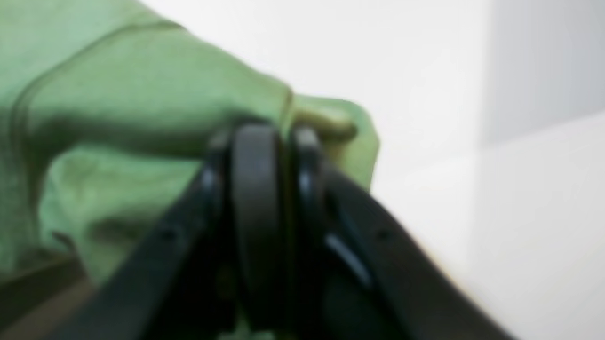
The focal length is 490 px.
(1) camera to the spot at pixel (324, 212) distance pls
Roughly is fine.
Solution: 10 centimeters
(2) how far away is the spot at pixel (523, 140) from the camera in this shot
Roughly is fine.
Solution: 27 centimeters
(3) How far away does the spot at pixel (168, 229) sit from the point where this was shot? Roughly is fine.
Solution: 9 centimeters
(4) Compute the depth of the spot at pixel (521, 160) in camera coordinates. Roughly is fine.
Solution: 27 centimeters
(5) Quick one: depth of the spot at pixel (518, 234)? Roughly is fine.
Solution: 26 centimeters
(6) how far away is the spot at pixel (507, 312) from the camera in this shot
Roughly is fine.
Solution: 24 centimeters
